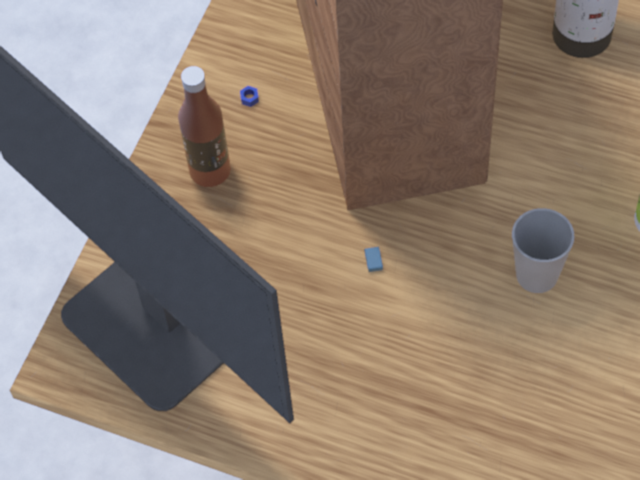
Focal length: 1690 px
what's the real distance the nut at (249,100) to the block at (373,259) 0.32 m
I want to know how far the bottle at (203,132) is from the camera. 2.28 m
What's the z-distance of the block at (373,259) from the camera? 2.32 m
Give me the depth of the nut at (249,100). 2.45 m
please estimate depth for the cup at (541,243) 2.29 m
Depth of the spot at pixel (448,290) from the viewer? 2.30 m
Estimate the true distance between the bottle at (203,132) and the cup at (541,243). 0.48 m
